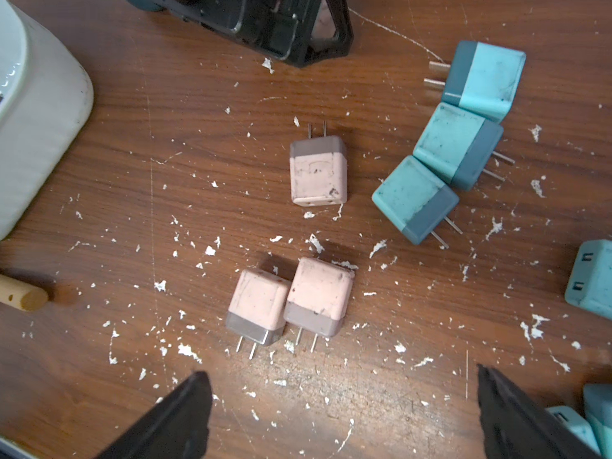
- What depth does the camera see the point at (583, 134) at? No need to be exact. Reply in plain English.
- Measured from the camera, the point at (583, 134) is 18 centimetres away.
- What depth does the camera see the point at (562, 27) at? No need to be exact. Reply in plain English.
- Measured from the camera, the point at (562, 27) is 18 centimetres away.
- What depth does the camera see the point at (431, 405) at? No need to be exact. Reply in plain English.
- Measured from the camera, the point at (431, 405) is 19 centimetres away.
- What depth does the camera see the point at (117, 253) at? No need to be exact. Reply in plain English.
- Measured from the camera, the point at (117, 253) is 30 centimetres away.
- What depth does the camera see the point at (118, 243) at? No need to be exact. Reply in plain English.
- Measured from the camera, the point at (118, 243) is 30 centimetres away.
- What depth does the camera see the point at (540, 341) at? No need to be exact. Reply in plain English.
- Measured from the camera, the point at (540, 341) is 17 centimetres away.
